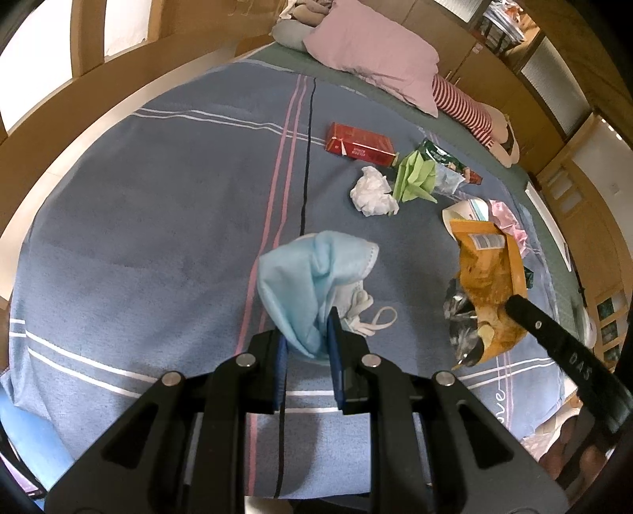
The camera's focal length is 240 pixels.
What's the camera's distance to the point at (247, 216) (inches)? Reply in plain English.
The point at (247, 216) is at a depth of 8.3 in.
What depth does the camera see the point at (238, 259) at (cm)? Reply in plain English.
The point at (238, 259) lies at roughly 18.7 cm from the camera.
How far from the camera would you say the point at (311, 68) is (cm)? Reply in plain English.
The camera sees the point at (311, 68) at a depth of 50.0 cm.
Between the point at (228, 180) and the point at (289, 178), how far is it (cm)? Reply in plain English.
Measured point to point, the point at (289, 178) and the point at (228, 180) are 6.5 cm apart.
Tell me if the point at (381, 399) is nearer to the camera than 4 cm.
no
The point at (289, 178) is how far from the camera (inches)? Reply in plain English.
The distance from the camera to the point at (289, 178) is 9.9 in.
